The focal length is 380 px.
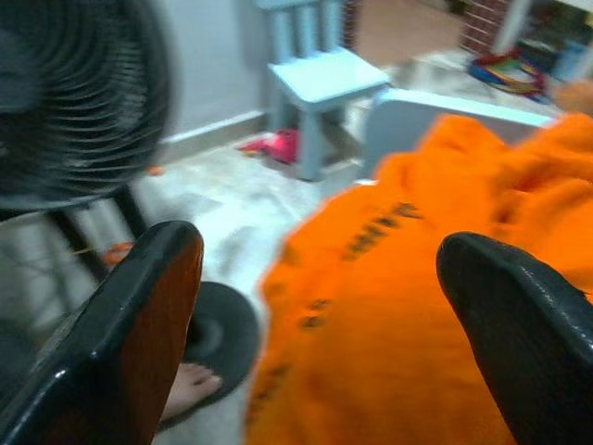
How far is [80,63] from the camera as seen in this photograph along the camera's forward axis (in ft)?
1.037

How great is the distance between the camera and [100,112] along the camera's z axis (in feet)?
1.129

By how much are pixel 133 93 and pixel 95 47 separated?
0.044 meters

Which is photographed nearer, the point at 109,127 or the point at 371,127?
the point at 109,127

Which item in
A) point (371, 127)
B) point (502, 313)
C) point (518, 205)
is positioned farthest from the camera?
point (371, 127)

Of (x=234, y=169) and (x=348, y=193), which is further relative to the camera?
(x=234, y=169)

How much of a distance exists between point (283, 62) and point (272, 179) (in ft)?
1.255

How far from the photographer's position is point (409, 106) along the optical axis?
1.366 ft

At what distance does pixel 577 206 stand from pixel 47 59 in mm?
394

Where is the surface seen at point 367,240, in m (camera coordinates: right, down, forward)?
(0.039, 0.011, 0.215)

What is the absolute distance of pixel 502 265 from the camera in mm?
77

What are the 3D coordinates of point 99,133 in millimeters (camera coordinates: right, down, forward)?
(-187, -83, 354)

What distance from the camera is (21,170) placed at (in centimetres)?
35.2

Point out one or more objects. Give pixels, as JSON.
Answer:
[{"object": "orange cloth", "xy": [398, 306]}]

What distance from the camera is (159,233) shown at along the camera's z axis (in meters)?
0.090

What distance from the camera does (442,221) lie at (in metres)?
0.199

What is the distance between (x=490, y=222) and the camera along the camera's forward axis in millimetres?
192

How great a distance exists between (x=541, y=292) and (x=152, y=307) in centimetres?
7.0
